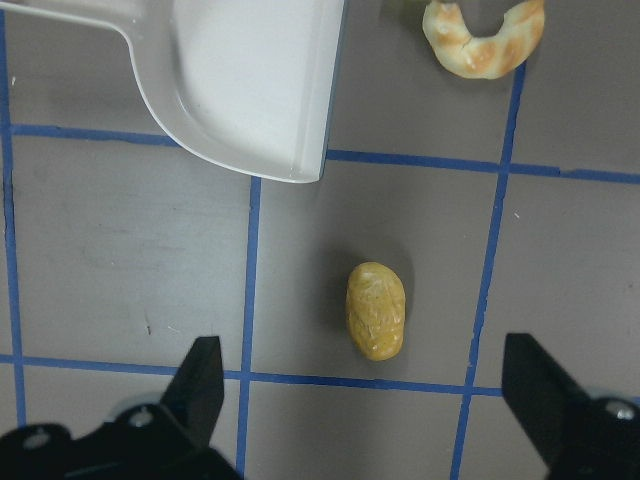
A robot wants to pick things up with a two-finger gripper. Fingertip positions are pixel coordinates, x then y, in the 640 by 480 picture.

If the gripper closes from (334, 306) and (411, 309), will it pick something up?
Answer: Yes

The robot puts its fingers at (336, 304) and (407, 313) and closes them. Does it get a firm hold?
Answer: Yes

